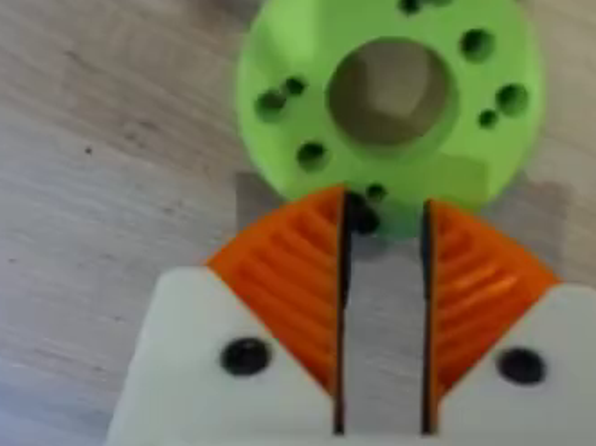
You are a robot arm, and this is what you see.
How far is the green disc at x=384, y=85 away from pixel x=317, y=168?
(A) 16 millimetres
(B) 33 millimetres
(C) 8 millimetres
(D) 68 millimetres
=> B
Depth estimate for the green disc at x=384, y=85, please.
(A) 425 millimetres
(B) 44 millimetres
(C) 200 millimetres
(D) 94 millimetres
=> C
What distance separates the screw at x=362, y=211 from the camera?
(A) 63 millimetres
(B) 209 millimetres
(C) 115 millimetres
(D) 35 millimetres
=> B
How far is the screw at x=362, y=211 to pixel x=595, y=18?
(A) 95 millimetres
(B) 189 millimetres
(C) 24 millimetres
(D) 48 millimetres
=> A
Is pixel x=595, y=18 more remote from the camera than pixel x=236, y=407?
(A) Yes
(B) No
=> A
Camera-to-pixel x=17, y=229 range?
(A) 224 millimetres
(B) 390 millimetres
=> A
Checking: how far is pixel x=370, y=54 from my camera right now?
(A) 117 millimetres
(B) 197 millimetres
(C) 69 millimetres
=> B
